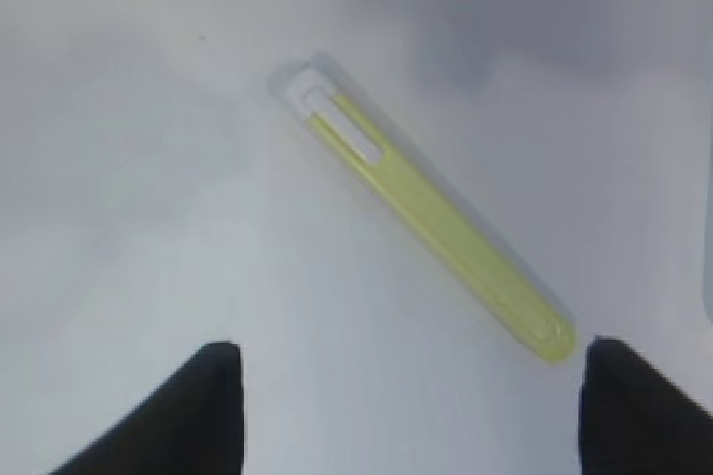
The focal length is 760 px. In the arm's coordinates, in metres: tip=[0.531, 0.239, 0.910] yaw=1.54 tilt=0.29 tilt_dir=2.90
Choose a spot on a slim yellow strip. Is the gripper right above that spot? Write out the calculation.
Slim yellow strip: at (428, 220)
Spot straight below the gripper: (381, 254)
Gap right in the picture ≈ 0.015 m
Gap up in the picture ≈ 0.012 m
Picture right, in the arm's axes = (cos(yaw), sin(yaw)) = (cos(1.54), sin(1.54)) = (0.031, 1.000)
Picture up, in the arm's axes = (-sin(yaw), cos(yaw)) = (-1.000, 0.031)
Move = gap right × picture right + gap up × picture up = 0.015 × (0.031, 1.000) + 0.012 × (-1.000, 0.031) = (-0.012, 0.015) m
Goal = tip + move = (0.531, 0.239) + (-0.012, 0.015) = (0.519, 0.254) m
Length of the move = √((-0.012)² + 0.015²) = 0.019 m
Lined up (within 0.02 m)? 0.019 < 0.02, so yes
